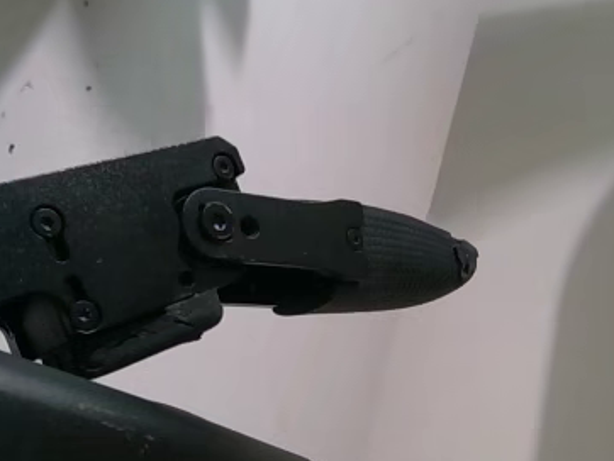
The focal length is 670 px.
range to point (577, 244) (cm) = 110.0
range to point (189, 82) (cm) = 34.5
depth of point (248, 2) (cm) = 39.3
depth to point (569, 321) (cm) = 105.2
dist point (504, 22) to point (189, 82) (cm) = 115.6
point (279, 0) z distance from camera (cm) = 42.5
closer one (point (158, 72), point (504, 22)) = point (158, 72)
